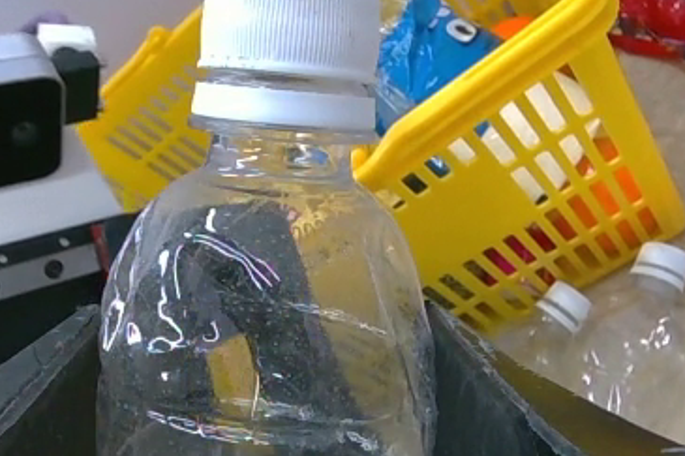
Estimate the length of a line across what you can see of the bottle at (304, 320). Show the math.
Physical size ≈ 5.4 cm
Opposite edges: (102, 320), (426, 320)
Size in the image = 426 − 102 = 324 px
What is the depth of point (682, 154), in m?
0.516
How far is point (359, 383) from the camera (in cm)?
11.2
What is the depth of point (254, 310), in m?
0.110
